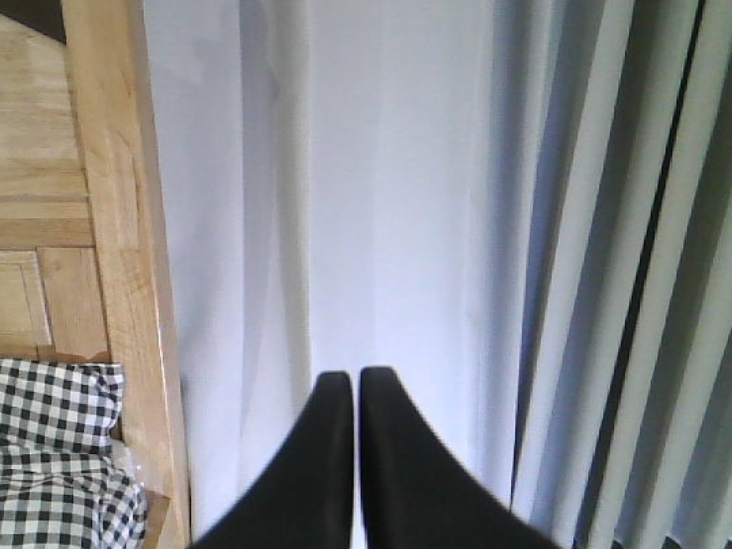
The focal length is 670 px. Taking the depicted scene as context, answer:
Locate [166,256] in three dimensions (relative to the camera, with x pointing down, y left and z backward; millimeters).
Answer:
(-20, 232, -776)

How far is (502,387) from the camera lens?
3.425 ft

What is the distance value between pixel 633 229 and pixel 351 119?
0.437 metres

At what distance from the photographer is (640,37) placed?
0.876 meters

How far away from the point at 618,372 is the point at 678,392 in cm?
10.4

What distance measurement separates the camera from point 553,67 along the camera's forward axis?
0.879m

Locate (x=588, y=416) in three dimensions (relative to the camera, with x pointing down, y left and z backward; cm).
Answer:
(22.5, -35.3, -108.8)

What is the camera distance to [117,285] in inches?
29.16

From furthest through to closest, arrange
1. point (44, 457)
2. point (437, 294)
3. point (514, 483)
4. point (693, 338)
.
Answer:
point (514, 483) → point (693, 338) → point (437, 294) → point (44, 457)

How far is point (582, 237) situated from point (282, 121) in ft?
1.497

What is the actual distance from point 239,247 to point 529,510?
678 millimetres

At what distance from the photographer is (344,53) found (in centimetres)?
76.6

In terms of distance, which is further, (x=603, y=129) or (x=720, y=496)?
(x=720, y=496)

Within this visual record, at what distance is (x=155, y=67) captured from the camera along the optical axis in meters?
0.779

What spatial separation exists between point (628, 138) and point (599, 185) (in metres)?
0.076

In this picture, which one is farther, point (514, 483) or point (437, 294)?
point (514, 483)

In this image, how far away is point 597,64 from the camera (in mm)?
850

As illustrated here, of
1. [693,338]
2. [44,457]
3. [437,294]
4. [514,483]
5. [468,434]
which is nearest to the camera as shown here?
[44,457]

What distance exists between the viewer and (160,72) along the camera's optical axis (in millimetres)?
782

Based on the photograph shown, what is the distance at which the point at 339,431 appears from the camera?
94 millimetres

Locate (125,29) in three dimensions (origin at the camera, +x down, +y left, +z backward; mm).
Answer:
(-236, 231, -636)

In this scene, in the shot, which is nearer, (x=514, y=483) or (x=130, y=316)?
(x=130, y=316)

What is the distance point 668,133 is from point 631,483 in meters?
0.630
